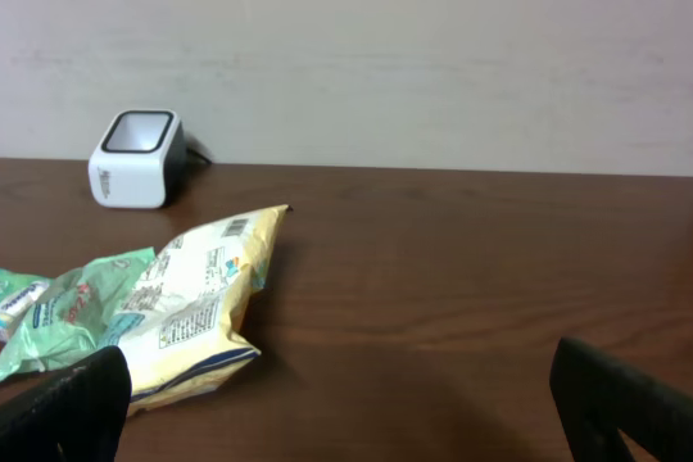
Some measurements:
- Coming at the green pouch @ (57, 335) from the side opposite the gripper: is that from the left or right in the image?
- Left
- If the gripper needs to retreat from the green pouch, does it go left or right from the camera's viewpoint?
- Right
